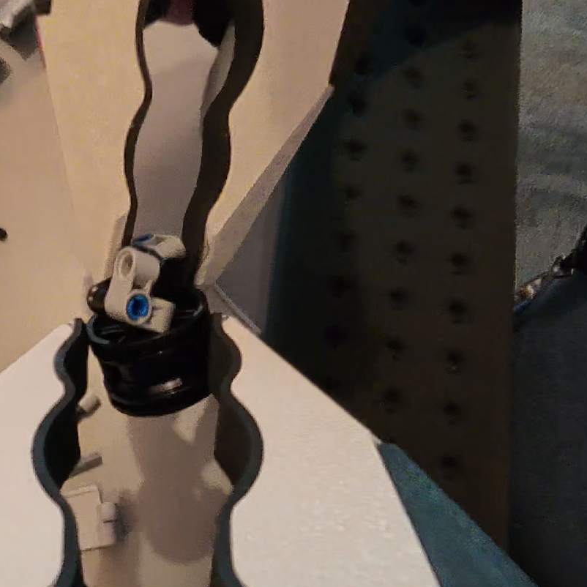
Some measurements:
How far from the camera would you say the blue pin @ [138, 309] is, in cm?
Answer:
Around 12.5 cm.
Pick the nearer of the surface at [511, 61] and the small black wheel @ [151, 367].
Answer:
The small black wheel @ [151, 367], by the look of it.
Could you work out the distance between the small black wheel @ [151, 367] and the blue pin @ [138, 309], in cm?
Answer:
~1.4 cm
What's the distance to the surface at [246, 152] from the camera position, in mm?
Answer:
The camera is 146 mm from the surface at [246, 152].
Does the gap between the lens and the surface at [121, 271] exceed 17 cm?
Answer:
No
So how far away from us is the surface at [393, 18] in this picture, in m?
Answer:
Roughly 0.315 m from the viewpoint.
